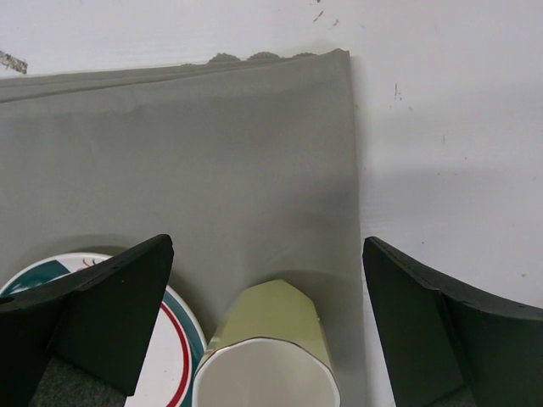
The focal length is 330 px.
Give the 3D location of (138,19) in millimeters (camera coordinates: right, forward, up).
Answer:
(-113, 265, 146)

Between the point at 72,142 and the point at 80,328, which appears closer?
the point at 80,328

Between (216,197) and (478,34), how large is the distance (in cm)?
24.5

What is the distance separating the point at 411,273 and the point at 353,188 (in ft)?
0.56

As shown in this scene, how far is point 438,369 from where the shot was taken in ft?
0.25

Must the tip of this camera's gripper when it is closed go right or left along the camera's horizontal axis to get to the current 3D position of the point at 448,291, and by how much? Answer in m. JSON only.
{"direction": "right", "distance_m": 0.048}

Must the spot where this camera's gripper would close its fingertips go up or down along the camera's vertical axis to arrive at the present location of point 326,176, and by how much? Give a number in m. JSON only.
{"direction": "up", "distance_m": 0.038}

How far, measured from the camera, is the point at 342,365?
0.29 meters

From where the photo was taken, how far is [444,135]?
0.27 meters

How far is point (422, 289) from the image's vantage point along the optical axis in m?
0.09

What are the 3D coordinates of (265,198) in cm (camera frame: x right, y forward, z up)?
(-1.1, 27.5, 0.2)

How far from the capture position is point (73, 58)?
0.27 metres

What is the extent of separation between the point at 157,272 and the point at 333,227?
0.17 metres

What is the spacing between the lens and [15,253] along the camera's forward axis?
29.1 cm

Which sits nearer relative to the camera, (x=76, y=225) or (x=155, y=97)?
(x=155, y=97)

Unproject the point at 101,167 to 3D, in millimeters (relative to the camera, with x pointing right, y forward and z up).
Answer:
(-148, 276, 28)

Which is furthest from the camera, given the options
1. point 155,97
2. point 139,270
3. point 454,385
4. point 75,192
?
point 75,192

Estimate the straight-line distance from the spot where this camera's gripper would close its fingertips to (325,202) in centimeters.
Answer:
12.9

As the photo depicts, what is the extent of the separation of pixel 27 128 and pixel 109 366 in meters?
0.26

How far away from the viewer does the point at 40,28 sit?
0.27 m

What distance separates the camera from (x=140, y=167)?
275 mm

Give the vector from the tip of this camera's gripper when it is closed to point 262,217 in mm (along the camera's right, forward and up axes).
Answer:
(-8, 128, 5)

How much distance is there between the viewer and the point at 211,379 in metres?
0.19

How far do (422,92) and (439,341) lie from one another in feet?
0.78

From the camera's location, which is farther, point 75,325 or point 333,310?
point 333,310

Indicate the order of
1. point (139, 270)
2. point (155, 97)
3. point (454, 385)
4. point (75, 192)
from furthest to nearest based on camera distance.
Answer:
point (75, 192), point (155, 97), point (139, 270), point (454, 385)

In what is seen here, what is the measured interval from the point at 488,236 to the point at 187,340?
273 millimetres
